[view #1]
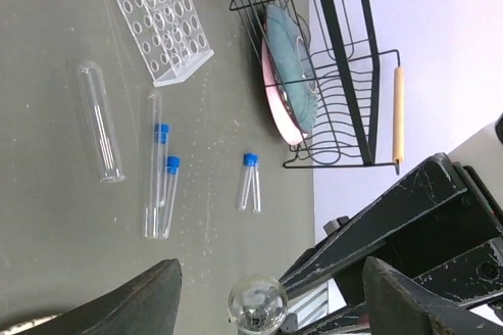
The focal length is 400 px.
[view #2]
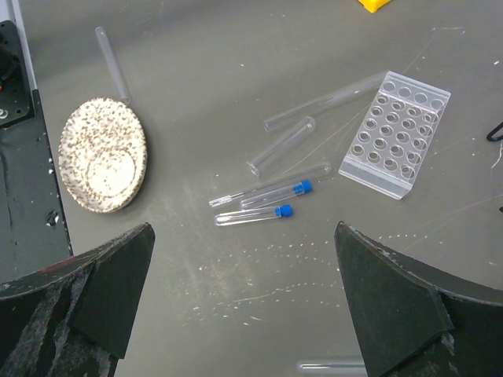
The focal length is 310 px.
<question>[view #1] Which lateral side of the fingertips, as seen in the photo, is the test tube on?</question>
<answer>left</answer>
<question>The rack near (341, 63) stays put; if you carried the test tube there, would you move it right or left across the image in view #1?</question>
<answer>right</answer>
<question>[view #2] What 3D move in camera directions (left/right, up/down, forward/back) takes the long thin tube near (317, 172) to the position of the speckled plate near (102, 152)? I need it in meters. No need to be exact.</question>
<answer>left: 0.27 m, then up: 0.03 m, then forward: 0.03 m</answer>
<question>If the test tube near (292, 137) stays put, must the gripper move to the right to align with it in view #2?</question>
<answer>yep</answer>
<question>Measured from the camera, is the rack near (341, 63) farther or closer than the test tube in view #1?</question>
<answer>farther</answer>
